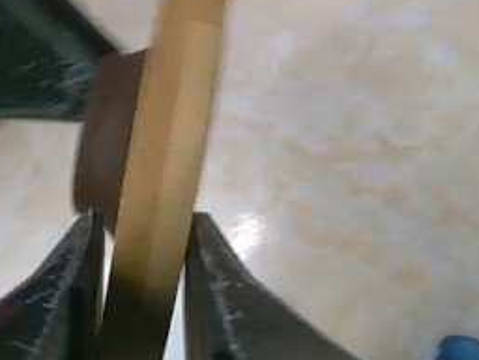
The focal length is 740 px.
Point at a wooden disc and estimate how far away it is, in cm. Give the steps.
Location: (182, 70)
Edges: (129, 143), (202, 156)
Size in the image = √((202 - 129)² + (156 - 143)²) = 74 px
True size ≈ 1.2 cm
Depth = focal length × true size / size in the image = 740 × 1.2 / 74 = 12.0 cm
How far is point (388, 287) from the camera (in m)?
0.350
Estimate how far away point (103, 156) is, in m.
0.156
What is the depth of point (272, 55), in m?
0.434
